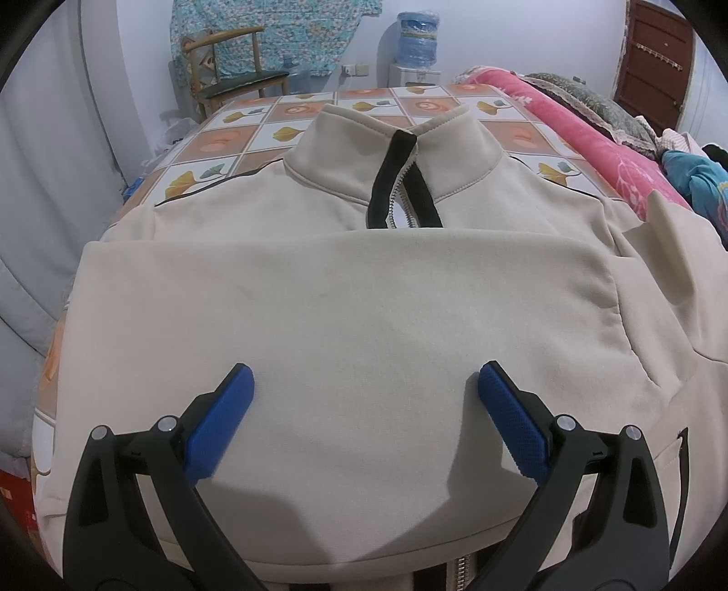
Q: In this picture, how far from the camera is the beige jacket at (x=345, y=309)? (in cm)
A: About 13.5 cm.
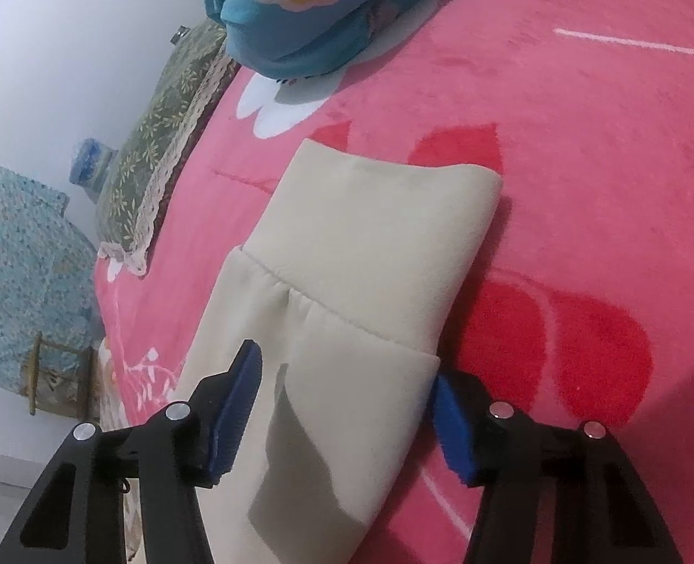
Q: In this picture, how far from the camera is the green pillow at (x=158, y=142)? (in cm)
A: About 36.4 cm.
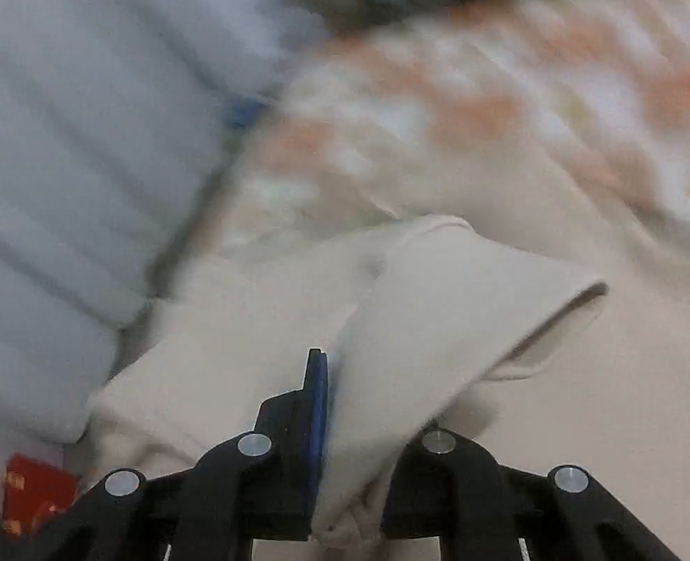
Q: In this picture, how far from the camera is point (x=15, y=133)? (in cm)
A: About 100.2 cm.
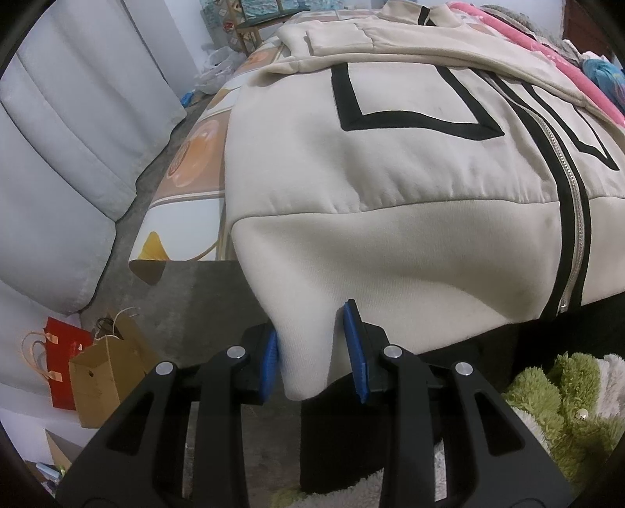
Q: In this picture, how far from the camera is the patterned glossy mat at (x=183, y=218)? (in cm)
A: About 14.4 cm.
